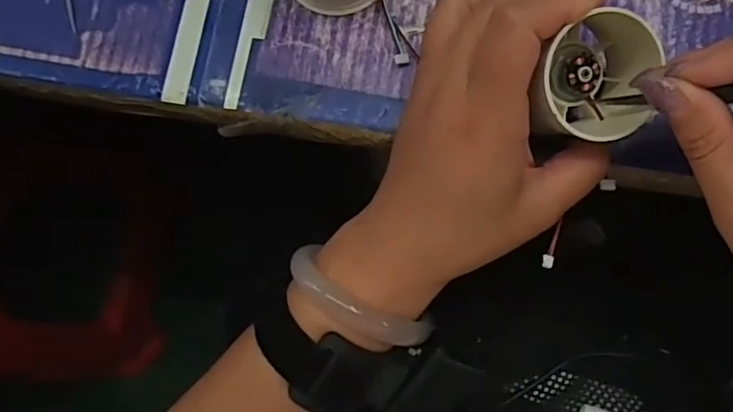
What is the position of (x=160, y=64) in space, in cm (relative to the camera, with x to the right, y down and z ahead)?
(-10.1, -7.1, 31.0)

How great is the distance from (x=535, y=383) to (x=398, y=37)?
207mm

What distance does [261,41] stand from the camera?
304mm

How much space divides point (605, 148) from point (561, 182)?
27 millimetres

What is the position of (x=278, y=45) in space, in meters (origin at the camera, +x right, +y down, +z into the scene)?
(-0.043, -0.080, 0.302)

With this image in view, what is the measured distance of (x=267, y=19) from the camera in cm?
30.5

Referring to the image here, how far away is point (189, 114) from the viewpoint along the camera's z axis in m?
0.31

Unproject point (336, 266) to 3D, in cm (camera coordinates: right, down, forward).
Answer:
(-1.2, 2.5, 26.3)

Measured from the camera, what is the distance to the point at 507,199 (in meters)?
0.23

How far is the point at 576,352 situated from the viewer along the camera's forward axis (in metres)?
0.34

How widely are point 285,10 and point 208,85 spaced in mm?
53

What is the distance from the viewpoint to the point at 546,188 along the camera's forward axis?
24.2 cm

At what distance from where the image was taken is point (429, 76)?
24.2 centimetres

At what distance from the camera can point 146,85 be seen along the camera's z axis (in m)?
0.31

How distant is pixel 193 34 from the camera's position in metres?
0.31

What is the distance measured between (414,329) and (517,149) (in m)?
0.10

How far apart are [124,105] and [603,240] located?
0.901 feet

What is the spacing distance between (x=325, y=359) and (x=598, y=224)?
7.41 inches
